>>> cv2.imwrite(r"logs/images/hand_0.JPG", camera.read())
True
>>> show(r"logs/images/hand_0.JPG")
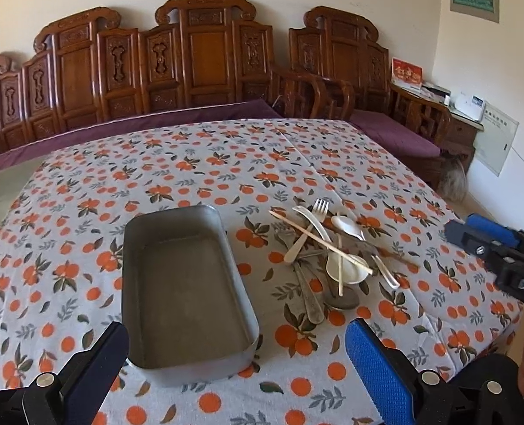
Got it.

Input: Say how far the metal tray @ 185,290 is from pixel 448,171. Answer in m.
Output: ~1.87 m
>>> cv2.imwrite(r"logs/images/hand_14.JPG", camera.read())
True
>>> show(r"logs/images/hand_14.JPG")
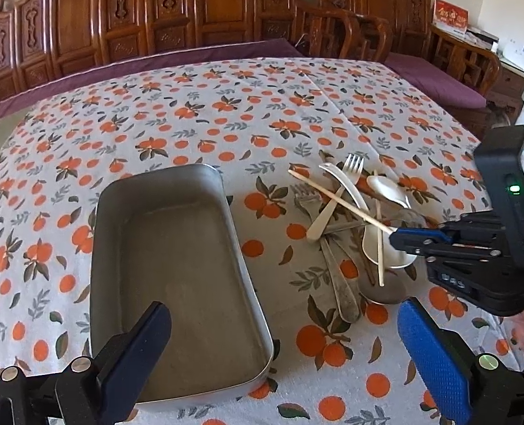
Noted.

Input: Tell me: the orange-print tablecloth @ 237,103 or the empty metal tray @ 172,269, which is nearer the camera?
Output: Looks like the empty metal tray.
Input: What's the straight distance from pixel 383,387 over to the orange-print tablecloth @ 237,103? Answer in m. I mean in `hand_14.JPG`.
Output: Around 0.47 m.
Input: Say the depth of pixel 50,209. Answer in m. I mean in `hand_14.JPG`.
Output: Looks like 0.31 m.
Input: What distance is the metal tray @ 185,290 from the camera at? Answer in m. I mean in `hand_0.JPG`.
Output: Roughly 0.30 m.
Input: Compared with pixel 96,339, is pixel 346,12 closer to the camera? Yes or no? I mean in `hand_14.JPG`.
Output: No
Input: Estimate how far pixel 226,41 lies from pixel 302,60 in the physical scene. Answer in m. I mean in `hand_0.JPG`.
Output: Roughly 0.44 m.
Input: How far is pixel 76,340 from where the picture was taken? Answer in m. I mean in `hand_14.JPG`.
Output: About 0.20 m from the camera.
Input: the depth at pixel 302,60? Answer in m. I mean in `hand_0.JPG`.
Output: It's 1.35 m away.
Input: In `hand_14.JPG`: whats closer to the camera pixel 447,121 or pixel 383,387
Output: That's pixel 383,387.
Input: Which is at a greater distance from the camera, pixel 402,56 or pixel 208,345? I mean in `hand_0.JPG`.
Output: The more distant is pixel 402,56.
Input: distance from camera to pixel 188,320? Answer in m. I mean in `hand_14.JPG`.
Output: 0.23 m or so.
